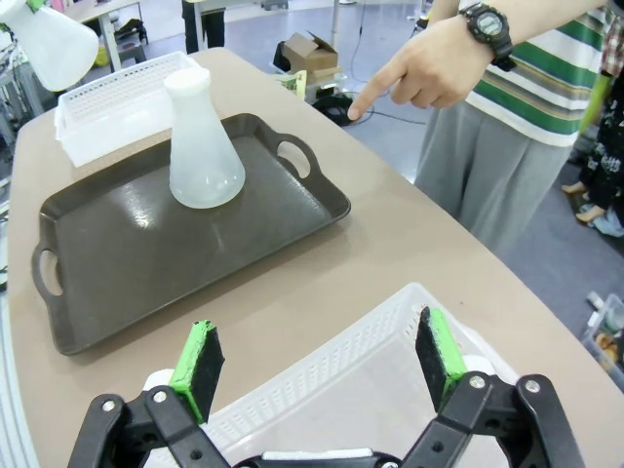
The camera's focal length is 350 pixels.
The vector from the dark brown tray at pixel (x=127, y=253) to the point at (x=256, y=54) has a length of 3.149 meters.
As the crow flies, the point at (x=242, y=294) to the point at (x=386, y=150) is 1.820 meters.
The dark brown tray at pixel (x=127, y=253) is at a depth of 0.404 meters.
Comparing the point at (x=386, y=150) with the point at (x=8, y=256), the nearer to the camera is the point at (x=8, y=256).
